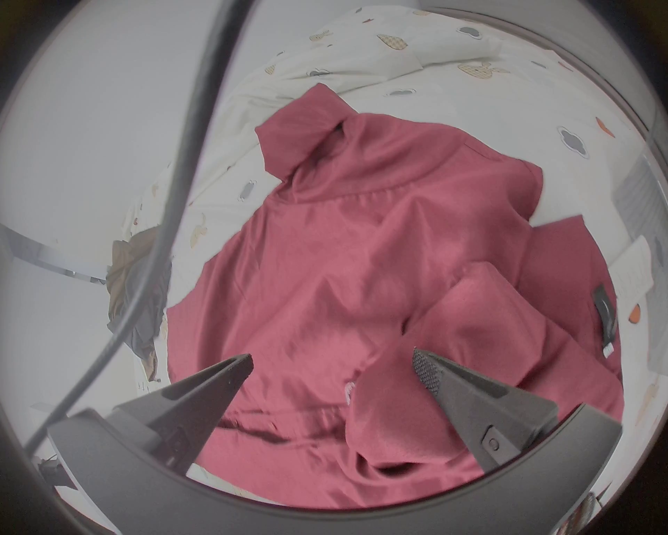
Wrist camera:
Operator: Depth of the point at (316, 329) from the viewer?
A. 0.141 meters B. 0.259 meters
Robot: A.
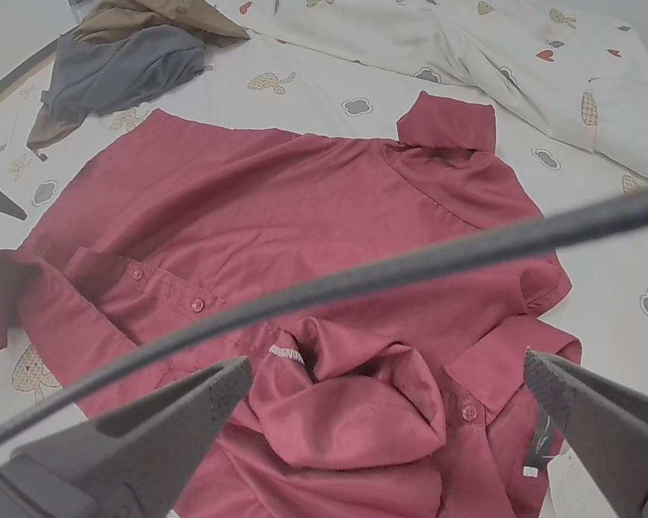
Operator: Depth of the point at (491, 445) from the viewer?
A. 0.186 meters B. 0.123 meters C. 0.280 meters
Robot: A.
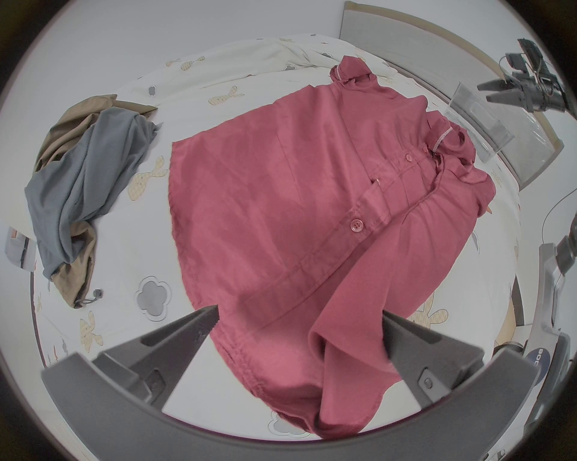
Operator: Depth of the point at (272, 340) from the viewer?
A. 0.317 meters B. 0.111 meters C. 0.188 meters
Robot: B.
